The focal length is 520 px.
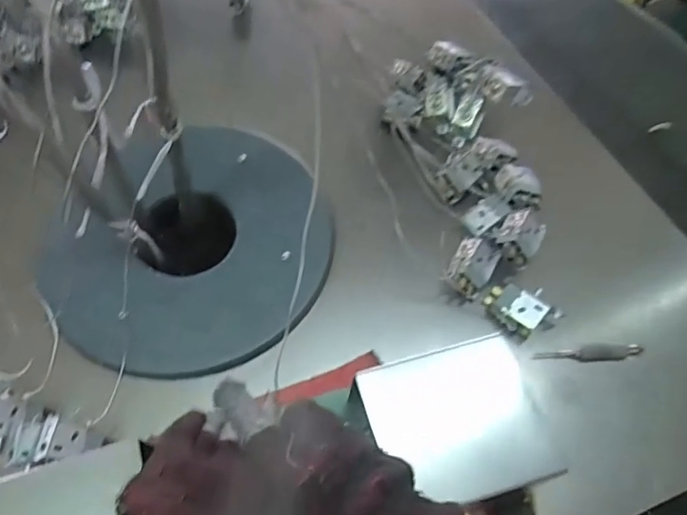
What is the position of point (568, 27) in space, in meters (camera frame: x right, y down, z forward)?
(0.484, -0.498, 1.171)

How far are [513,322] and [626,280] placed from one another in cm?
13.1

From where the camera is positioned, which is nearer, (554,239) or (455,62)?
(554,239)

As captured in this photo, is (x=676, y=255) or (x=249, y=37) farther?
(x=249, y=37)

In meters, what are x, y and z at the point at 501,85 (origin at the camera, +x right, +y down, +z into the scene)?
(0.172, -0.190, 0.589)

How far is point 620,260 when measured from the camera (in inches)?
22.14

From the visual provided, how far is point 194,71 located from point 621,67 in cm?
84.9

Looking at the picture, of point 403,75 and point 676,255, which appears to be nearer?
point 676,255

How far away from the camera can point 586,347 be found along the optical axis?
1.667ft

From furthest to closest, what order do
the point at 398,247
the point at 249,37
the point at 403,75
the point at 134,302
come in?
the point at 249,37 → the point at 403,75 → the point at 398,247 → the point at 134,302

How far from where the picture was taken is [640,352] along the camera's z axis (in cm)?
51.6

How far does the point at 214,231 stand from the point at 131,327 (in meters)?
0.135

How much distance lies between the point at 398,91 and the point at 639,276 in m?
0.332

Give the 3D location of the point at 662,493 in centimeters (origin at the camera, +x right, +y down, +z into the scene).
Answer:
(26.5, 19.6, 45.7)

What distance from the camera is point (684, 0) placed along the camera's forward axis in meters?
1.903

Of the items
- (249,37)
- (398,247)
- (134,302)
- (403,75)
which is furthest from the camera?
(249,37)

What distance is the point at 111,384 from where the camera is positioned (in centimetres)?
47.2

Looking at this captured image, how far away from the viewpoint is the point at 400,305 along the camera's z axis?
0.564m

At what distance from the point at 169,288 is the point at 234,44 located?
17.17 inches

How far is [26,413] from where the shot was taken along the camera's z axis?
431 millimetres

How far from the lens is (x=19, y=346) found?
1.508ft

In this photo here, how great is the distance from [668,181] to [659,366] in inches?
24.74

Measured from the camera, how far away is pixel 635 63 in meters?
1.072
